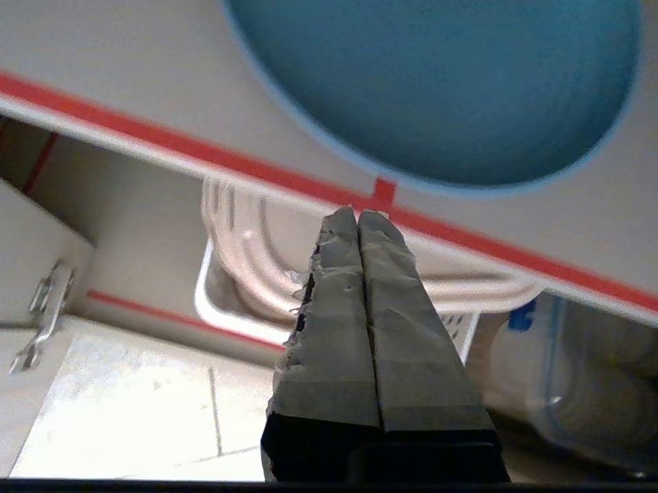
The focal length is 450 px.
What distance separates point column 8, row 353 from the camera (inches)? 15.7 in
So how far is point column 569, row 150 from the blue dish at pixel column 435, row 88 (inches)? 2.6 in
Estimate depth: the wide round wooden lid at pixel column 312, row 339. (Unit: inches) Not in the image
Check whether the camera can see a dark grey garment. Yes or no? No
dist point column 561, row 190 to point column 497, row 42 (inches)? 3.2 in
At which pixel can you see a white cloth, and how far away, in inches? No white cloth visible
